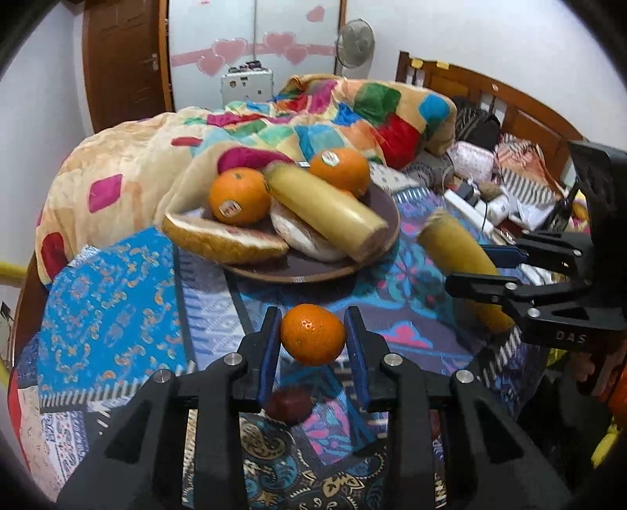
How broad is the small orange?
32 millimetres
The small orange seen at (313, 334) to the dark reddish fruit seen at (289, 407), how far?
47 millimetres
